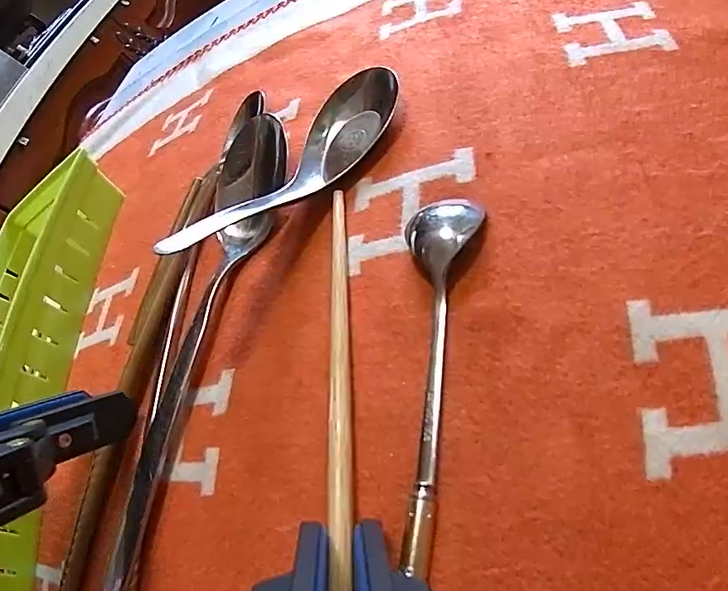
How much distance separates the camera from pixel (229, 572) in centimeters? Number only.
13.4

How far into the scene is pixel (363, 134), counting from the camera in centimeters? Number only.
19.5

How far is it from pixel (489, 85) over to pixel (580, 51) in centimeters? Number only.
4.1

Figure out whether pixel (489, 85) or pixel (687, 254) is nearer the camera.
pixel (687, 254)

Tell me the distance between pixel (363, 134) and pixel (687, 254). I need it in centimeters. Number only.
12.6

closer to camera: pixel (337, 543) or pixel (580, 51)?
pixel (337, 543)

